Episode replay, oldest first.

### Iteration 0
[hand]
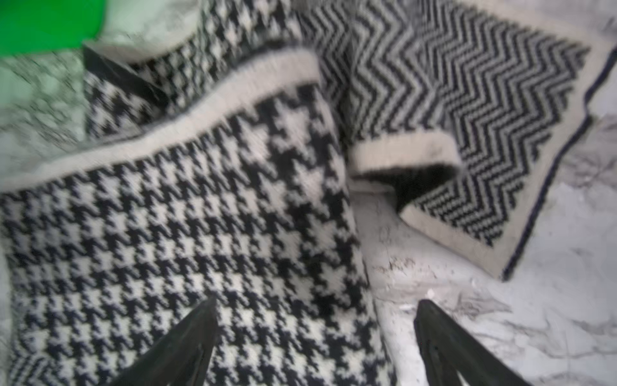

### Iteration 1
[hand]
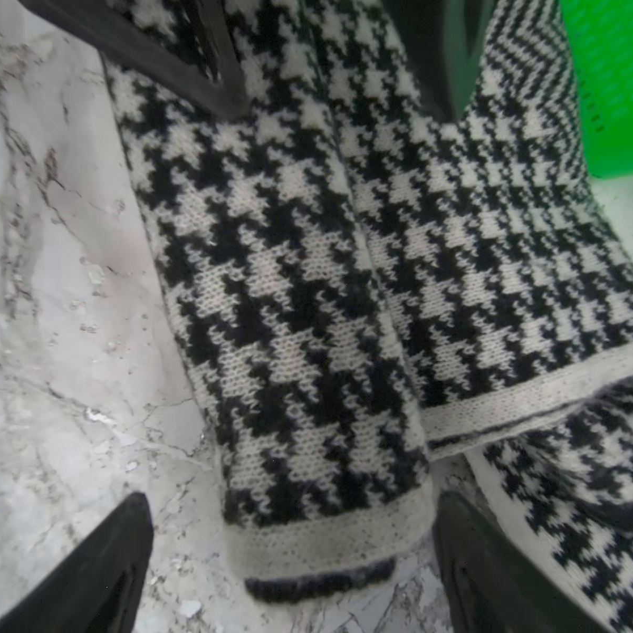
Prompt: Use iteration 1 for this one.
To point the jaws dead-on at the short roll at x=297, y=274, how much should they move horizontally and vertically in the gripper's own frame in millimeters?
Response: right: 3 mm, then up: 46 mm

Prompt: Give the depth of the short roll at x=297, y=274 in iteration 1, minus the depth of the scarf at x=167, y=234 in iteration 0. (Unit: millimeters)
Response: -49 mm

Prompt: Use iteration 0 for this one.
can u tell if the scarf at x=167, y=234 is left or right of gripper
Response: left

